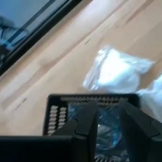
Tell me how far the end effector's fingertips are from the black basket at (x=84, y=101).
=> 138 millimeters
